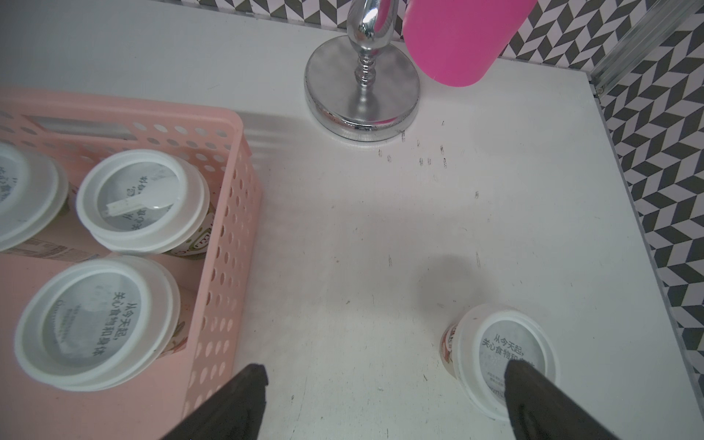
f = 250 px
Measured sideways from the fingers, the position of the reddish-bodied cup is 3 inches to the right.
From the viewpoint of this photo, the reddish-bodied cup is 7 inches away.
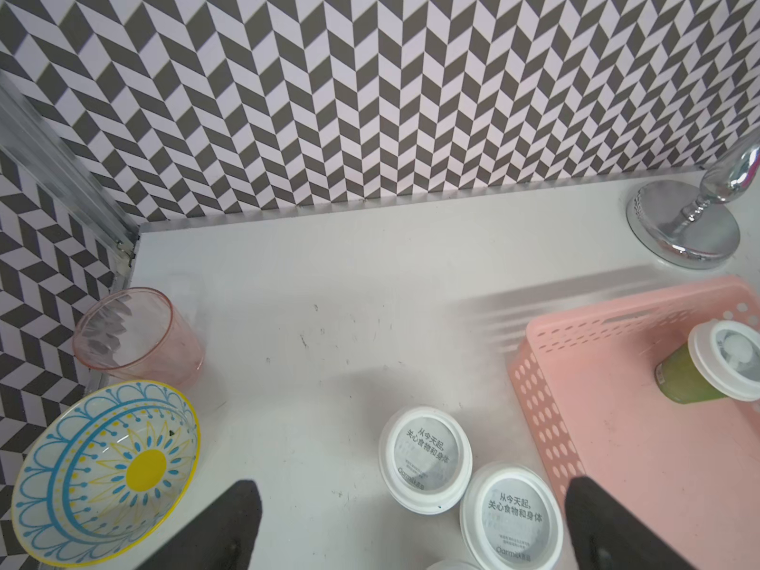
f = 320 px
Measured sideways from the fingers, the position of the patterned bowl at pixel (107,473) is 10 inches to the left.
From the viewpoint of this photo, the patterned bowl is 11 inches away.
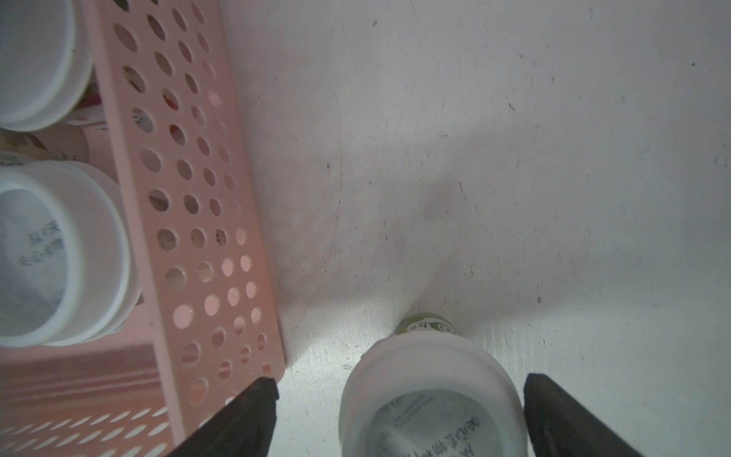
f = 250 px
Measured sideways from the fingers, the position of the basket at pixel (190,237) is 3 inches to the left.
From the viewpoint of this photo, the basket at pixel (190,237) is 4 inches away.
